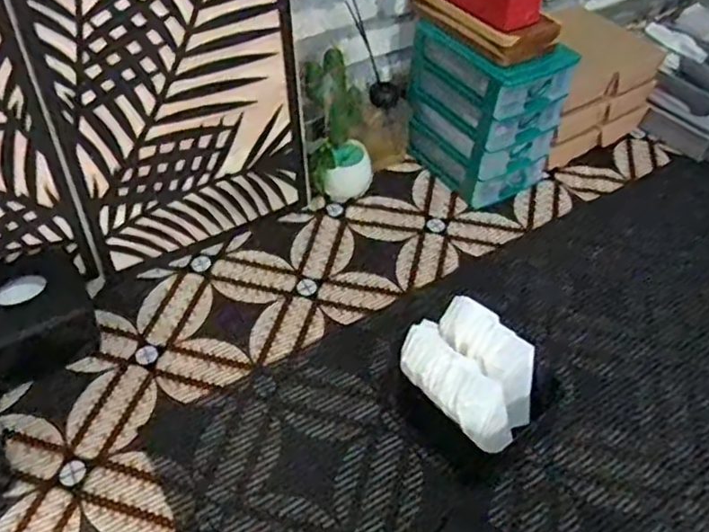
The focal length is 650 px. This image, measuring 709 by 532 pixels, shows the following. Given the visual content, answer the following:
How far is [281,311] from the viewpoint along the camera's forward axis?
31.85 inches

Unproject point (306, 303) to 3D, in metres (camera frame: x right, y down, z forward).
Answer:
(-0.061, 0.046, 0.818)

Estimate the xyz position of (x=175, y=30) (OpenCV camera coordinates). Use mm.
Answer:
(-197, -260, 692)

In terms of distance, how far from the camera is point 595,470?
2.223 feet

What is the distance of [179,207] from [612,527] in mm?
588

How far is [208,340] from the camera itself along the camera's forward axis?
0.771m

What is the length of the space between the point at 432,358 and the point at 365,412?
0.120 m

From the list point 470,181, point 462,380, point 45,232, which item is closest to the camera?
point 462,380

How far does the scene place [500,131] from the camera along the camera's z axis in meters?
0.852

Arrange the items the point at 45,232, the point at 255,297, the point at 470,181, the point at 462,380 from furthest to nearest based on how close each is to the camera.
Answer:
the point at 470,181 > the point at 255,297 > the point at 45,232 > the point at 462,380

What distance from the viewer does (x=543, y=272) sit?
0.866 metres

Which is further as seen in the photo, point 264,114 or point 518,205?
point 518,205

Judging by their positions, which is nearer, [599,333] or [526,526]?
[526,526]

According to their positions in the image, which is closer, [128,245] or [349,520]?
[349,520]

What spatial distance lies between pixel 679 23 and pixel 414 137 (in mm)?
593

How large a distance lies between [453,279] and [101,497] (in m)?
0.471

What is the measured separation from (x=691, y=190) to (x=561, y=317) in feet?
1.070

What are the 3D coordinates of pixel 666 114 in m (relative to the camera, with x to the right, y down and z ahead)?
(0.487, -0.240, 1.053)

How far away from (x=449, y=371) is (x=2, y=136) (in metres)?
0.512

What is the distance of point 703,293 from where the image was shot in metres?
0.862

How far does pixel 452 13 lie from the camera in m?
0.851

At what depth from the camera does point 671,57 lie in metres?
1.152

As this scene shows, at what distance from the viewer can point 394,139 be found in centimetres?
96.8
